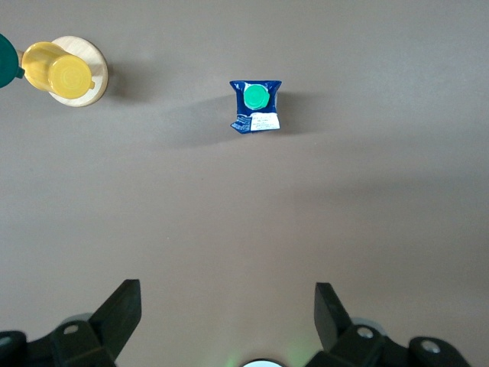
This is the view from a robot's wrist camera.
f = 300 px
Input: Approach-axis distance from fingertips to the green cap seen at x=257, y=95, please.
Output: Around 24.2 cm forward.
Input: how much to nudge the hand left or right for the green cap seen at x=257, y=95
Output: Should be 2.3 cm right.
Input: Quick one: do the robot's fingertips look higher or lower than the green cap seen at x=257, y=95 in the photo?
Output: In the photo, the robot's fingertips appear lower than the green cap seen at x=257, y=95.
